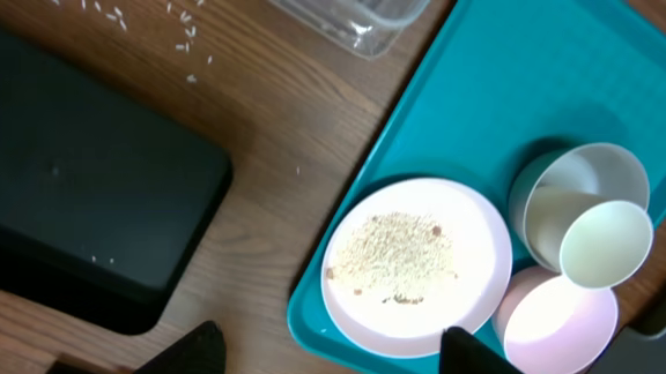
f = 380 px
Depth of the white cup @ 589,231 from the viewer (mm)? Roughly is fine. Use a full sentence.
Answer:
The white cup @ 589,231 appears at a camera distance of 313 mm.
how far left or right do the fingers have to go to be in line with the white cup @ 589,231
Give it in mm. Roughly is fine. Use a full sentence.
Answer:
The lateral move that lines the hand up with the white cup @ 589,231 is 213 mm to the right.
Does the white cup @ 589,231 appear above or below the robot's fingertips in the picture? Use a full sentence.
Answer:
The white cup @ 589,231 appears above the robot's fingertips in the picture.
